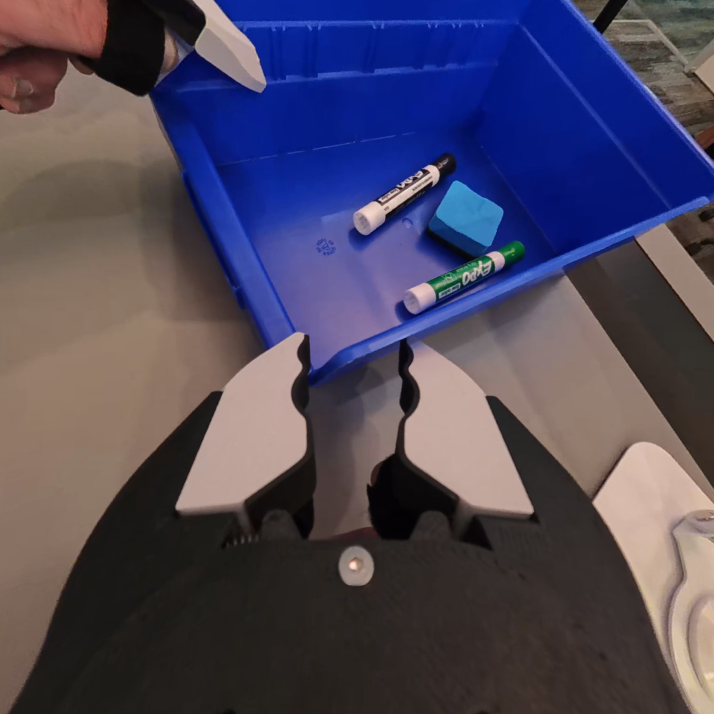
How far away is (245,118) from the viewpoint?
0.677ft

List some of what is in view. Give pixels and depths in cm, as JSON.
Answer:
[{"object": "white rounded board", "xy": [649, 514], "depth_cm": 21.4}, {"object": "bin", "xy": [216, 216], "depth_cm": 15.4}, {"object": "black marker", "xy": [404, 193], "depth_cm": 23.5}, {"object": "dark strip", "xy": [664, 317], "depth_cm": 29.1}]

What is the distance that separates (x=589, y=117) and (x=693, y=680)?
0.381m

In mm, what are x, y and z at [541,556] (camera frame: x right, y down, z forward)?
(34, 37, 55)

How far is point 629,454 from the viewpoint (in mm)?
226

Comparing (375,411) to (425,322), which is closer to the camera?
(425,322)

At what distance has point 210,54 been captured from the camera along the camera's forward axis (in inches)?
6.06

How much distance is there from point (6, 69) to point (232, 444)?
206mm

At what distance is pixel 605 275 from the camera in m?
0.290

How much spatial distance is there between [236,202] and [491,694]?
26.2 centimetres

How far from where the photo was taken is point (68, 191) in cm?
19.6

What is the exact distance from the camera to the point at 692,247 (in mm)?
1606

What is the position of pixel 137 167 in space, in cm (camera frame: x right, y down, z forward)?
(-15.6, -13.5, 21.3)

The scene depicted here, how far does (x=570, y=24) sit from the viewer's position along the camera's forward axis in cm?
22.0

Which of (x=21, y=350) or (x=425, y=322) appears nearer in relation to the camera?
(x=425, y=322)

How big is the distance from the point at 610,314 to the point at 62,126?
46.0 cm

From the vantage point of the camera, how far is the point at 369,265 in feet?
0.749

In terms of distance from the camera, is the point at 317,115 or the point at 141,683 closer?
the point at 141,683
